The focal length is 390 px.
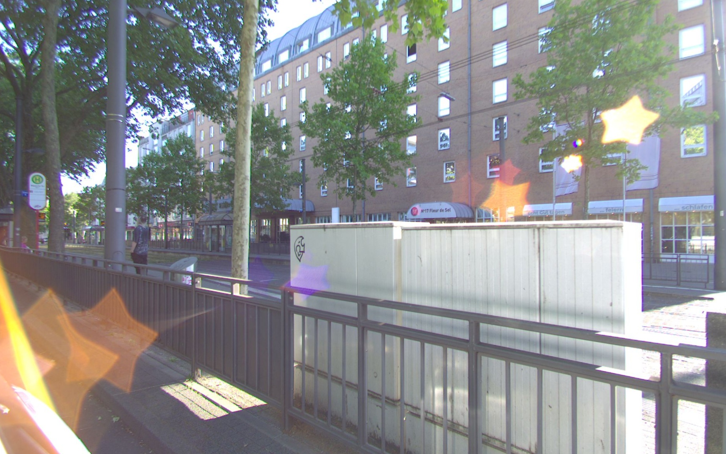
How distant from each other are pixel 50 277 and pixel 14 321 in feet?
6.02

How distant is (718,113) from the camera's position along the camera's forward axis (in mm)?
11428

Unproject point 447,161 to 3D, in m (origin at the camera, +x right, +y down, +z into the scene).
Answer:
(7.03, -5.35, 32.53)

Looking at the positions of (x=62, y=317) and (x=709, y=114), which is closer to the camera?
(x=62, y=317)

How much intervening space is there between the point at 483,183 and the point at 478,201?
1.42 metres

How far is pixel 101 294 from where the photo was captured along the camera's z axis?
579cm

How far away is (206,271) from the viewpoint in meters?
19.1

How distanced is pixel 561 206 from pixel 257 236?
3764 cm

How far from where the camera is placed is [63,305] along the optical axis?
748 cm

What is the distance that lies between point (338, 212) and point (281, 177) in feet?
41.4

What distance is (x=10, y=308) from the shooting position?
7.51m

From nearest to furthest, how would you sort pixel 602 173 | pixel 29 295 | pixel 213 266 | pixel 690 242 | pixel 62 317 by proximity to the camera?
pixel 62 317, pixel 29 295, pixel 213 266, pixel 602 173, pixel 690 242

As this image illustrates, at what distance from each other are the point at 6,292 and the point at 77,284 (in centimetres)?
475

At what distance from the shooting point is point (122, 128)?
6.09 metres

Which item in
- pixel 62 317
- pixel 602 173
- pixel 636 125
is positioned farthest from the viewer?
pixel 602 173

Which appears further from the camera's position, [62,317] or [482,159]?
[482,159]

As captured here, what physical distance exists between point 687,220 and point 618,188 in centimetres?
379

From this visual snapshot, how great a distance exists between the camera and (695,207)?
70.9 ft

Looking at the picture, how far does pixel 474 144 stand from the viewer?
30.8 m

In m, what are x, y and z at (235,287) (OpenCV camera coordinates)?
(-3.48, 1.61, 10.60)

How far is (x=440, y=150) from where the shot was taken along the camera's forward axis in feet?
109

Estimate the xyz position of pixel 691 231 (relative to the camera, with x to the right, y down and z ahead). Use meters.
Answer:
(18.56, 0.27, 22.21)

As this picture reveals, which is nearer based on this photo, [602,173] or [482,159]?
[602,173]
